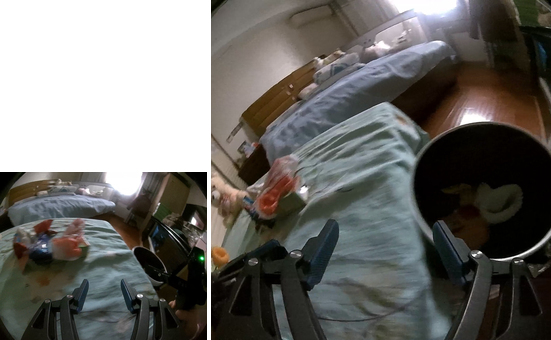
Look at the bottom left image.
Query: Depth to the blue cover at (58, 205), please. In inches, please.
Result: Estimated at 16.3 in.
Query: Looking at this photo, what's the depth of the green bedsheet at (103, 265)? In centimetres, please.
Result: Depth: 21.2 cm.
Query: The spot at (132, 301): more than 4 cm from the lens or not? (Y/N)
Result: Y
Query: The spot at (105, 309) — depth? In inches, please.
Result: 5.5 in, roughly.
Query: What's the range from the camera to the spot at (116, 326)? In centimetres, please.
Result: It's about 12.1 cm away.
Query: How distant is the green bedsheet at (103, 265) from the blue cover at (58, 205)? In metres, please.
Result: That's roughly 0.552 m.
